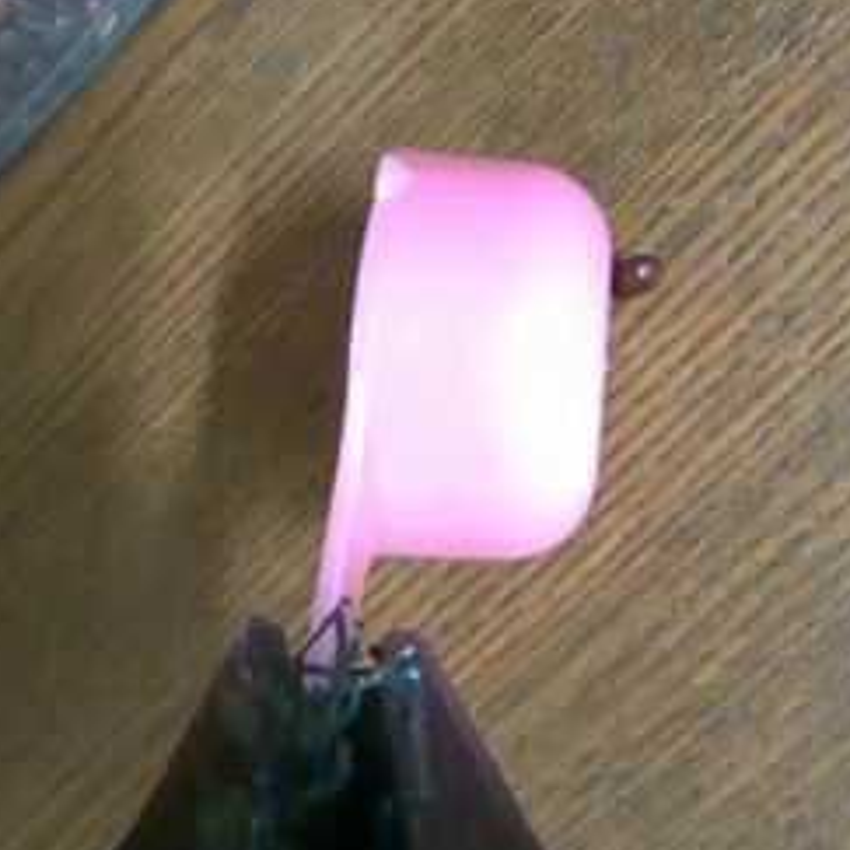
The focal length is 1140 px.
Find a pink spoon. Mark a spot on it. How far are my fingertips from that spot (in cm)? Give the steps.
Where the fingertips would meet: at (352, 688), depth ≈ 9.5 cm
Pink spoon: at (484, 278), depth ≈ 11.8 cm
Ahead = object depth − fingertip depth = 11.8 − 9.5 = 2.3 cm
Right of the fingertips ≈ 1.4 cm
Down from the fingertips ≈ -3.4 cm
Distance = √(ahead² + right² + down²) = √(2.3² + 1.4² + (-3.4)²) = 4.3 cm
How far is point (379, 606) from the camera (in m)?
0.148
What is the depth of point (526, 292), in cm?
11.8
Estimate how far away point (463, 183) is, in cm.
12.6
